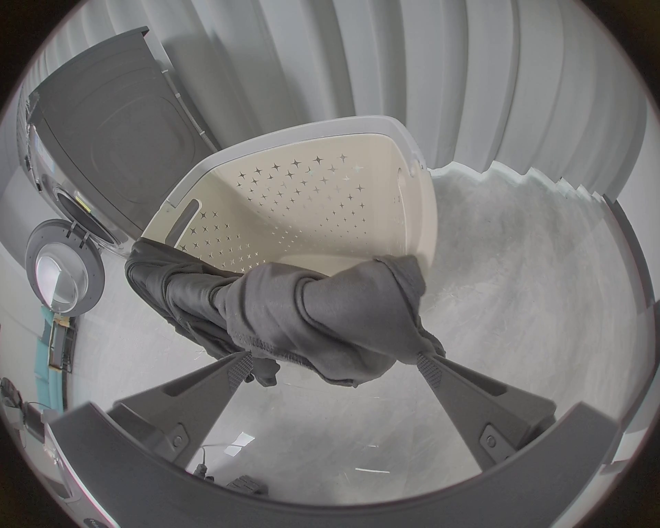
Question: Is the distance from the camera to point [206, 146] greater than the distance to point [475, 344]?
Answer: Yes

Question: Can you tell how far point [229, 208] is from the camera (cm)? A rough figure will do.
Answer: 35 cm

Question: Which object, point [483, 267] or point [336, 158], has more distance to the camera?
Answer: Point [483, 267]

Question: Compute the depth of point [448, 201] in camera coordinates. Report lengths in cm. A rough figure will do.
Answer: 54 cm

